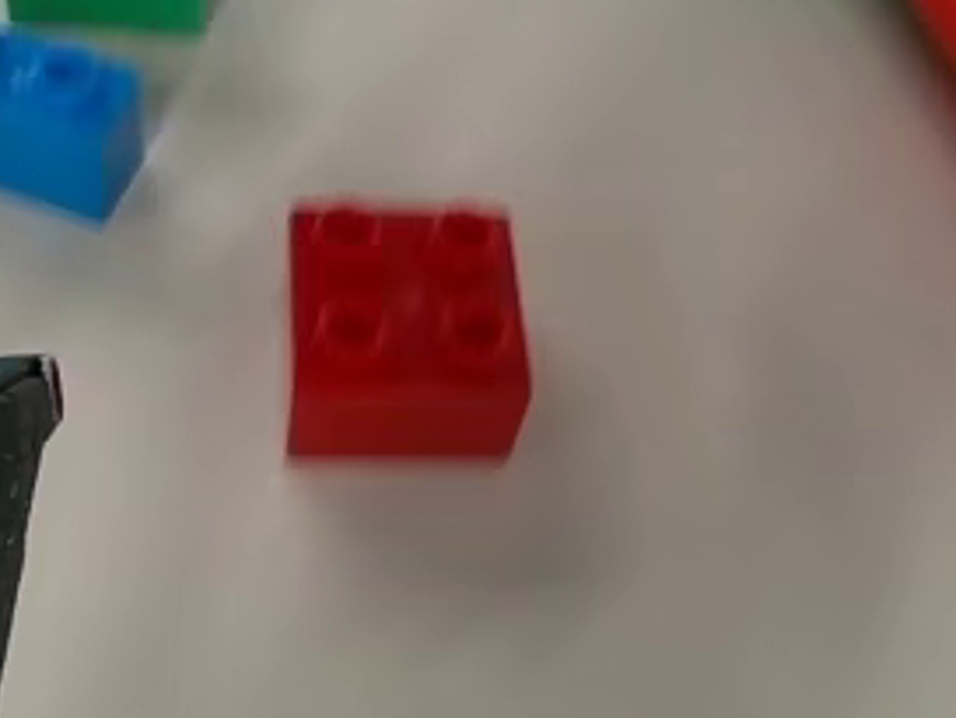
**Question:** Split the photo with one vertical cut so the small blue block at pixel (29, 117) and the red block at pixel (411, 369) land in different parts: is the red block at pixel (411, 369) in the left or right part? Format: JSON
**Answer:** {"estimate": "right"}

**Question:** To drag the small blue block at pixel (29, 117) away from the red block at pixel (411, 369), should I pull it leftward in the picture? Format: JSON
**Answer:** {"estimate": "yes"}

